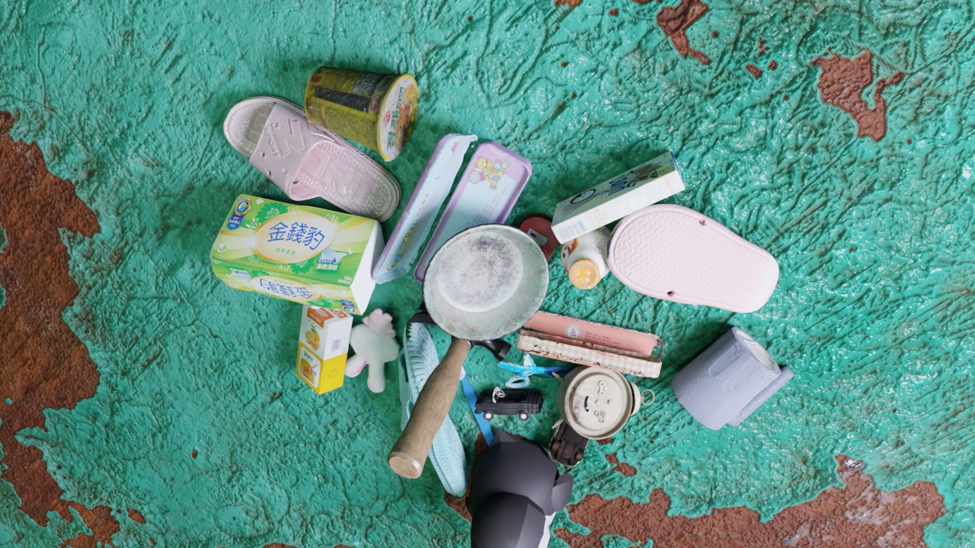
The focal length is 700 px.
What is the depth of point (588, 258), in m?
0.79
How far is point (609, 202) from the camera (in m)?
0.78
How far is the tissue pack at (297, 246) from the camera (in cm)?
90.7
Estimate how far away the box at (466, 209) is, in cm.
85.7
